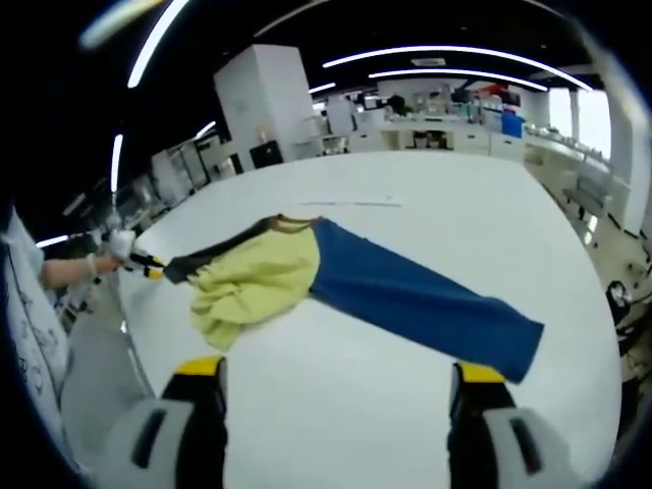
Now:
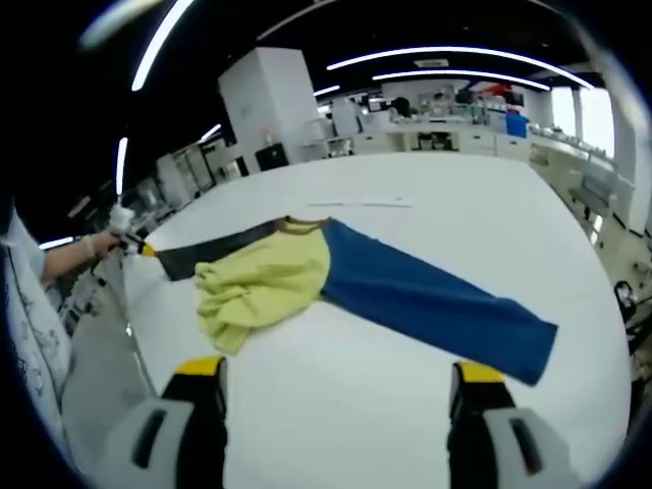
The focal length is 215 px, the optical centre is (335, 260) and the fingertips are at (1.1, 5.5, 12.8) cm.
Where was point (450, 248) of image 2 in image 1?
[438, 247]
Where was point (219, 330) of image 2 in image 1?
[212, 327]
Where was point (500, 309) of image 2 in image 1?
[487, 308]
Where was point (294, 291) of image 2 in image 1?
[285, 289]
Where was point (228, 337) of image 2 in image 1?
[221, 334]
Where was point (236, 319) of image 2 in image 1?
[228, 316]
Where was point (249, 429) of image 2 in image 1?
[245, 426]
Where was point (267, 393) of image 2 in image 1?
[258, 388]
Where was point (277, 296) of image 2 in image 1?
[268, 294]
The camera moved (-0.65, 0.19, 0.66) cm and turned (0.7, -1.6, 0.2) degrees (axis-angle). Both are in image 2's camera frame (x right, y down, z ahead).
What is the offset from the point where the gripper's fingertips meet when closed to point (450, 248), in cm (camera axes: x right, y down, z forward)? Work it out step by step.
Match in image 1: (438, 247)
Lens distortion: small
Corrected for the turn = (438, 247) rotated by (-0.7, 1.6, -0.2) degrees = (445, 249)
Parallax in x = 445 - 450 = -5 px, too small to triangulate
Depth by eye ≈ 30.4 cm
Right of the camera ≈ 18.3 cm
Down from the camera ≈ -1.9 cm
From the fingertips = (right, down, depth) - fingertips = (18.3, -1.9, 30.4) - (1.1, 5.5, 12.8) = (17.2, -7.4, 17.6) cm
Would closing now pinch that exact spot? no
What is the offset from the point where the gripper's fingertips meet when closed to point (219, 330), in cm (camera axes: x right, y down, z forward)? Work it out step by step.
Match in image 1: (212, 327)
Lens distortion: too large to triangulate
Depth by eye ≈ 27.8 cm
Right of the camera ≈ -17.5 cm
Down from the camera ≈ 10.6 cm
From the fingertips = (right, down, depth) - fingertips = (-17.5, 10.6, 27.8) - (1.1, 5.5, 12.8) = (-18.6, 5.1, 15.0) cm
Would closing now pinch that exact spot? no
